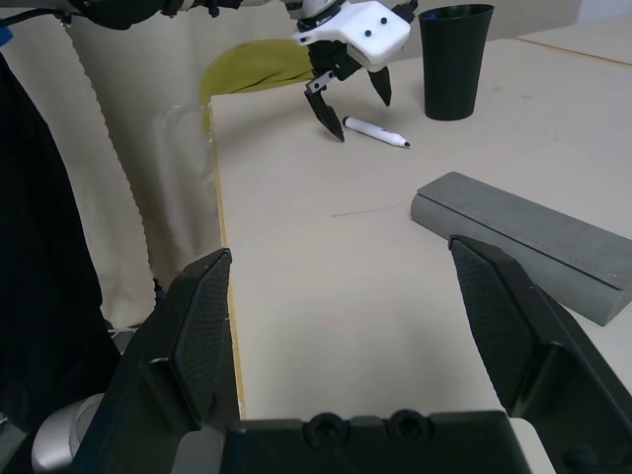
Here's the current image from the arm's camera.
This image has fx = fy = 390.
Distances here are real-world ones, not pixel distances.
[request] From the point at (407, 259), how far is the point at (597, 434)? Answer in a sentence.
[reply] The 3D distance between the point at (407, 259) and the point at (597, 434) comes to 23.2cm.
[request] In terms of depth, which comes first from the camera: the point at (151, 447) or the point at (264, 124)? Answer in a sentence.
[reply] In the depth comparison of the point at (151, 447) and the point at (264, 124), the closer one is the point at (151, 447).
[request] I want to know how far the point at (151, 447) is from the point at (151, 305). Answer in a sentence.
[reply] A string stretched from the point at (151, 447) to the point at (151, 305) would measure 132.5cm.
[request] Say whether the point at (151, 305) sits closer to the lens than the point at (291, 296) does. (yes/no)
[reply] No
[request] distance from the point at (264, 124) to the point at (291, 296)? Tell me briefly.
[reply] Straight-line distance, the point at (264, 124) to the point at (291, 296): 35.8cm.
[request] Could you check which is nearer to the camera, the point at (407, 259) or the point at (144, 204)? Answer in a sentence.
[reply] Of the point at (407, 259) and the point at (144, 204), the lower depth value goes to the point at (407, 259).
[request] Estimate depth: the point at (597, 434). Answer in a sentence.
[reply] In camera coordinates, the point at (597, 434) has a depth of 6.9cm.
